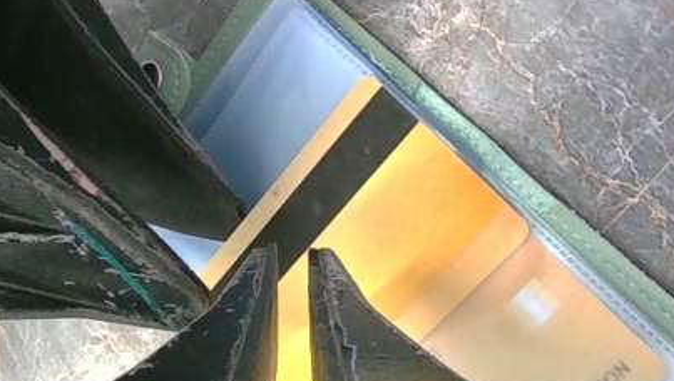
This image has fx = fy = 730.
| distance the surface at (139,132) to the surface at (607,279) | 11.6 cm. |
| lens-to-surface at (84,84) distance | 17.4 cm. |
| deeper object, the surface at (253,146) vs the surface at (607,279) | The surface at (253,146). |
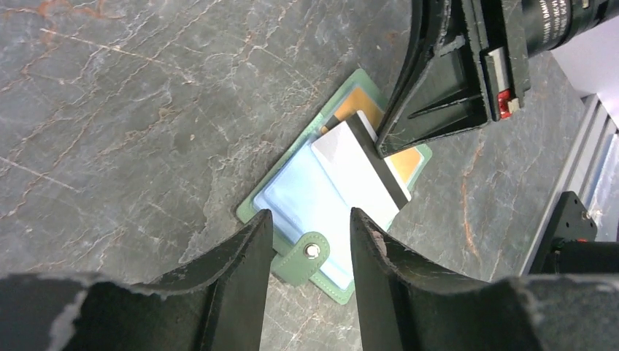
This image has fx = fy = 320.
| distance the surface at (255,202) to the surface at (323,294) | 8.1 cm. |
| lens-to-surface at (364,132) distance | 24.8 cm. |
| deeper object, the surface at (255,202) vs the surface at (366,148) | The surface at (366,148). |
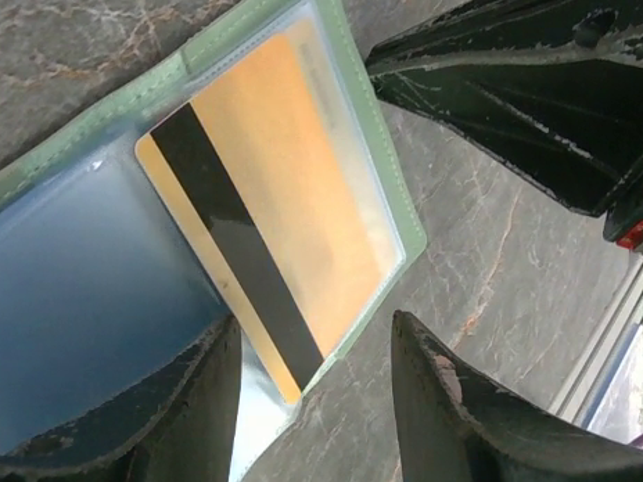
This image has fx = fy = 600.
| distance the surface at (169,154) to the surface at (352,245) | 7.2 cm. |
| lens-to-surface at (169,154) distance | 13.2 cm. |
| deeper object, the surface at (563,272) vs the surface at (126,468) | The surface at (563,272). |
